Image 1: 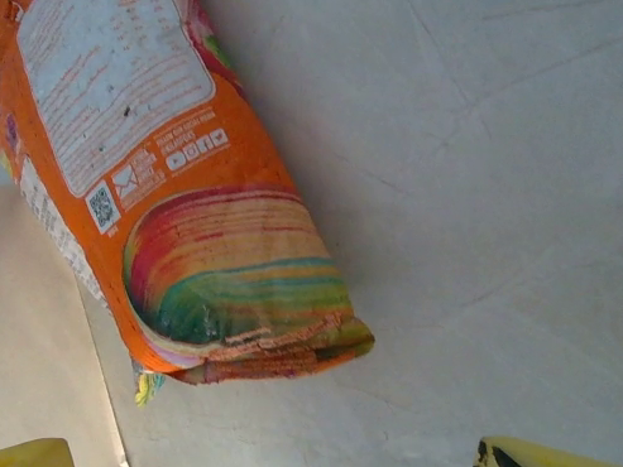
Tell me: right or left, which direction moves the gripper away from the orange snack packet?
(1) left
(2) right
2
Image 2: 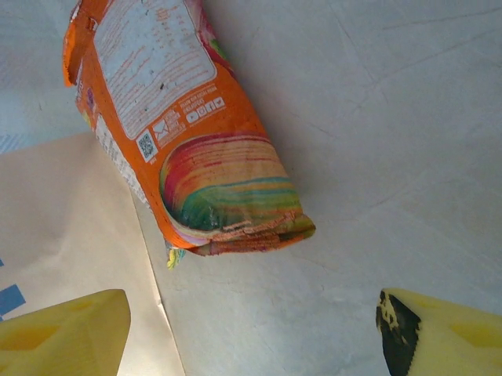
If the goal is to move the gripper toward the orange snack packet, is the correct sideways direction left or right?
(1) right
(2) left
2
